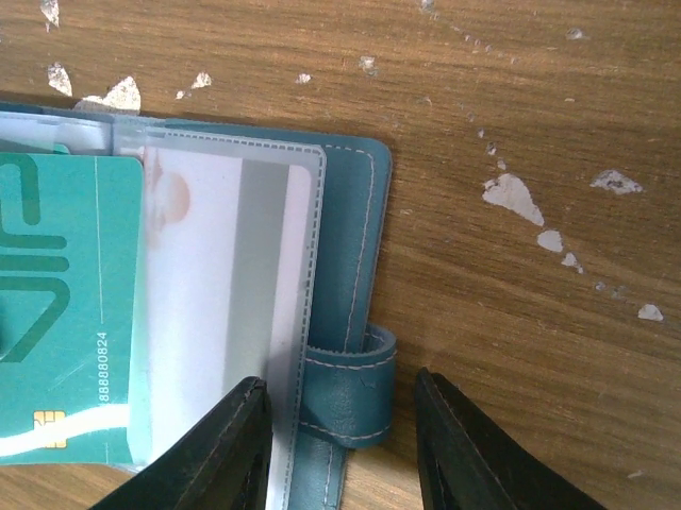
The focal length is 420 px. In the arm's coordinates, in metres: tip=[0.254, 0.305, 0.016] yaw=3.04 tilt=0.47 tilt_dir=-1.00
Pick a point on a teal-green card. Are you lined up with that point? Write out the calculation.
Teal-green card: at (69, 207)
Where the gripper would land: (344, 399)
Error right in the picture ≈ -0.070 m
Error up in the picture ≈ 0.046 m
Picture right, in the arm's axes = (cos(yaw), sin(yaw)) = (cos(3.04), sin(3.04)) = (-0.995, 0.101)
Picture up, in the arm's axes = (-sin(yaw), cos(yaw)) = (-0.101, -0.995)
Move = error right × picture right + error up × picture up = -0.070 × (-0.995, 0.101) + 0.046 × (-0.101, -0.995) = (0.065, -0.053) m
Goal = tip + move = (0.254, 0.305) + (0.065, -0.053) = (0.319, 0.252) m
Length of the move = √(0.065² + (-0.053)²) = 0.084 m
Lined up (within 0.02 m)? 0.084 ≥ 0.02, so no
